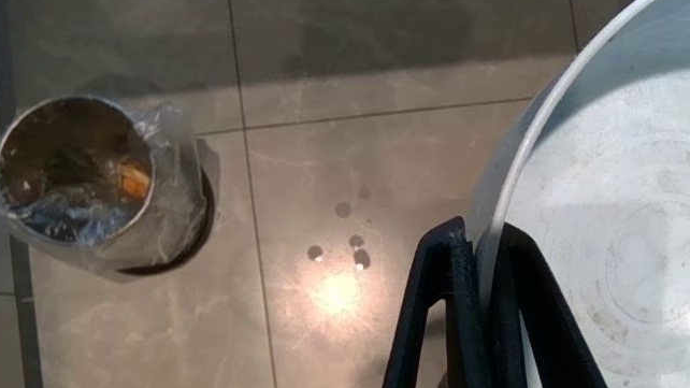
- Length of the straight line joining the trash bin at (x=88, y=184) and the spot at pixel (x=470, y=108) in centimetres? A rough figure will do. Number only.
= 62
- Which is nearer to the camera, would you say: the spot at pixel (x=206, y=81) or the trash bin at (x=88, y=184)?
= trash bin at (x=88, y=184)
- Has the spot at pixel (x=414, y=156) got more than 260cm of space between it and the camera?
= no
- Work out how far the spot at pixel (x=200, y=0) is from the camera's viewpoint. In centimetres, please. A rough figure will do. Number only.
= 125
- The spot at pixel (x=137, y=126) — depth in centimetres? A rough figure will do. Number only.
= 89
- If I drew a straight line from the spot at pixel (x=229, y=386) to the spot at pixel (x=206, y=81), how long would it be in centimetres? A rough figure will do. Number only.
= 51
